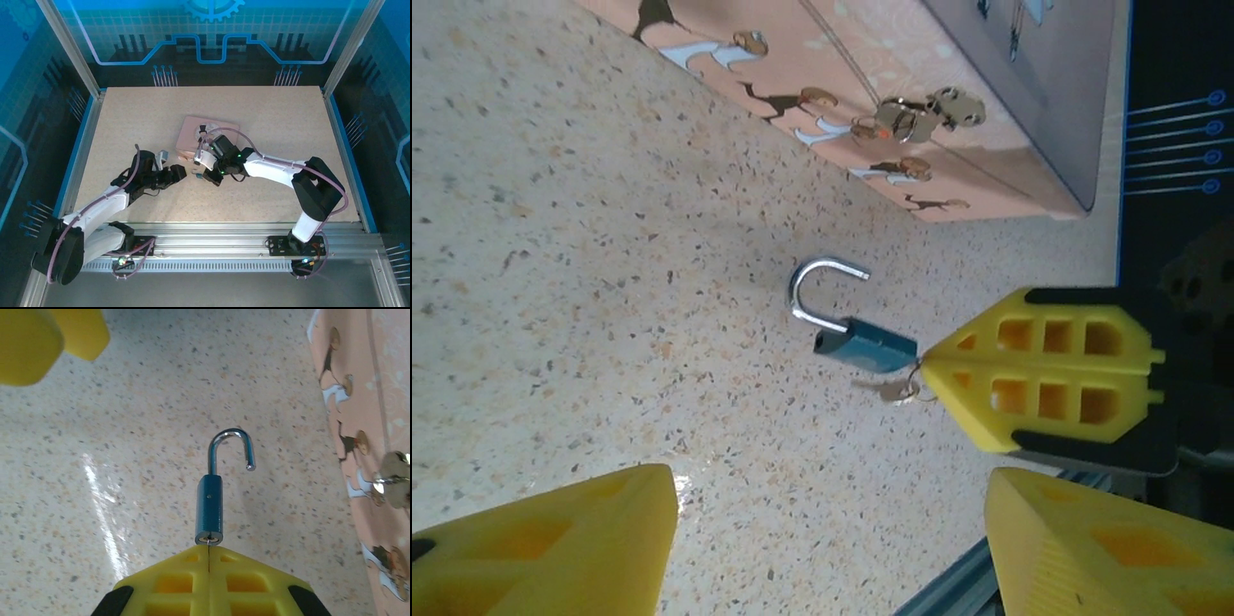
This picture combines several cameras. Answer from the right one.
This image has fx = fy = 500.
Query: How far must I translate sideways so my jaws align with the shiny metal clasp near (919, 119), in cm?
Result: Right 2.9 cm
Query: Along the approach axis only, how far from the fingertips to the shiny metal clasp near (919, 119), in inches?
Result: 4.3 in
